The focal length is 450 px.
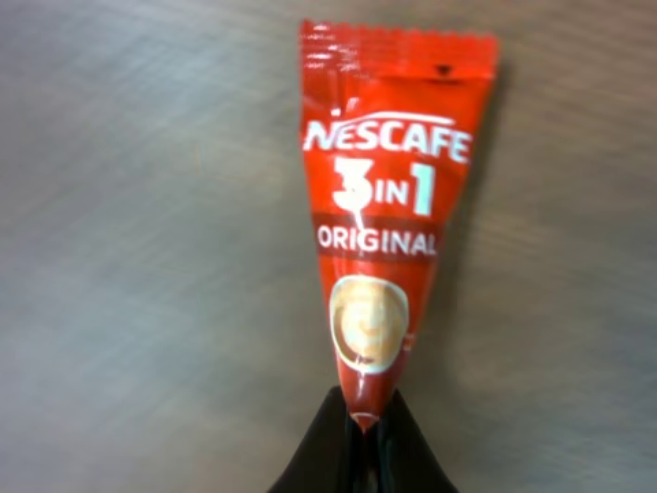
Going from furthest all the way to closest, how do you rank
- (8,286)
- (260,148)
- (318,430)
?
(8,286) > (260,148) > (318,430)

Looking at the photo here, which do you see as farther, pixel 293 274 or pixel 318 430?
pixel 293 274

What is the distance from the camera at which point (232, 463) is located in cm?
11.4

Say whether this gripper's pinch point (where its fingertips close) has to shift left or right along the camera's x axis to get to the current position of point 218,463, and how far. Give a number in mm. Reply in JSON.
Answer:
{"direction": "left", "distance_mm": 36}

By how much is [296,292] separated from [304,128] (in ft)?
0.121

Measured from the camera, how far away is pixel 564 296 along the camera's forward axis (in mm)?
88

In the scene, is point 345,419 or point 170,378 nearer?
point 345,419

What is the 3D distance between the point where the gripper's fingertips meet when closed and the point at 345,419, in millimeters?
20

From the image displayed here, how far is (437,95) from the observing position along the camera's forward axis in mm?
77

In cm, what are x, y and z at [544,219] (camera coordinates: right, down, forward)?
(4.3, -0.5, 8.6)

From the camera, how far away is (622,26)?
3.00 inches

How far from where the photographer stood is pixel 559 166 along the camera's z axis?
0.273 ft

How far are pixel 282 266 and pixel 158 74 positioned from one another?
0.161 ft

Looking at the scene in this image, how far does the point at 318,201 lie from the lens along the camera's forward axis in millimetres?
83

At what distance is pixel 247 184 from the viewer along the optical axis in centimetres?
9.8

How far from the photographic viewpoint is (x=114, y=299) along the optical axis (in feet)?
0.367

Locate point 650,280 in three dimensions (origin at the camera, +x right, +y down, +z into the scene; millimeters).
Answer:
(65, 7, 83)

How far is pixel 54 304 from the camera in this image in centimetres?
11.6

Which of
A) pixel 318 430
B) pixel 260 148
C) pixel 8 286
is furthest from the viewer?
pixel 8 286

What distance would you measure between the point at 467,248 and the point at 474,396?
3.4 centimetres

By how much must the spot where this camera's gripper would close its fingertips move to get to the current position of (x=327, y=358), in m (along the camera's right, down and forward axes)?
(-0.008, -0.009, 0.008)

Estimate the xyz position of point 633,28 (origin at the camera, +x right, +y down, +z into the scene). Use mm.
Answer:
(56, -40, 76)

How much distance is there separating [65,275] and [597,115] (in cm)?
12.4

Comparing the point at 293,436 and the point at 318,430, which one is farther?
the point at 293,436

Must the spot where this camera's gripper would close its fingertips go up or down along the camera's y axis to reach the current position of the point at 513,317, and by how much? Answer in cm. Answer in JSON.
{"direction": "up", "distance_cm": 2.0}

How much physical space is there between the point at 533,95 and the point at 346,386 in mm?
65

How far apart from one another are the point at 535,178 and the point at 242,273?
0.066 meters
